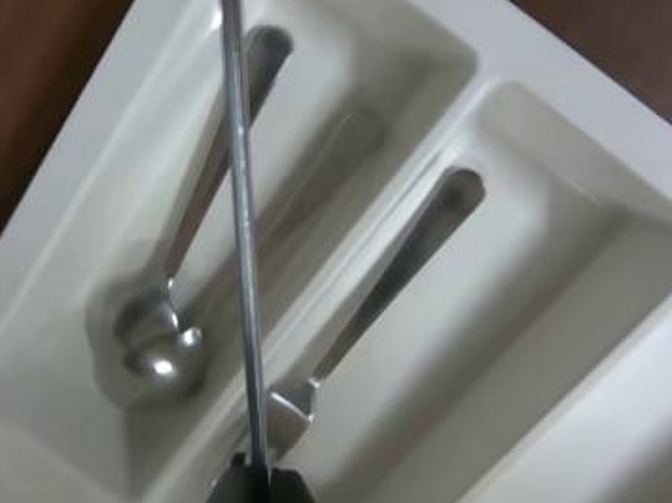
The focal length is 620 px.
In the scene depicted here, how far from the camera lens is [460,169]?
10.58 inches

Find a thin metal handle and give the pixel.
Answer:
(237, 159)

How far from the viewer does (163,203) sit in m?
0.280

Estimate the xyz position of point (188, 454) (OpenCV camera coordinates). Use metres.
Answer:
(-0.065, 0.089, 0.260)

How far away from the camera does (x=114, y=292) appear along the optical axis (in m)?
0.290

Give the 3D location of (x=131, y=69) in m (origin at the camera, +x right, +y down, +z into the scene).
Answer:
(-0.077, -0.069, 0.224)

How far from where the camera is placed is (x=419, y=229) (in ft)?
0.902

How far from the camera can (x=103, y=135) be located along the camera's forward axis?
0.231 meters

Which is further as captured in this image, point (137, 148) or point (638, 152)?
point (137, 148)

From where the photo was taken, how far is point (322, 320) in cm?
28.6

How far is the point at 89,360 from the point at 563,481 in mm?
234

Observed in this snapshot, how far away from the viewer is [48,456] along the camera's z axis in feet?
0.875

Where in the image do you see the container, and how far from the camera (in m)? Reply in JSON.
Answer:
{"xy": [604, 220], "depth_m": 0.267}

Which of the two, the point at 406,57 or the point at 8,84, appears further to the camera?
the point at 8,84

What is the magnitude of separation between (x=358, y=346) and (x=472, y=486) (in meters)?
0.076

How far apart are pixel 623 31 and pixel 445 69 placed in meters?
0.075

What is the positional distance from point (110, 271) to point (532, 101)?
0.198 metres

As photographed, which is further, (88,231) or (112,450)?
(112,450)

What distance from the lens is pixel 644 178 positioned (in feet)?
0.725
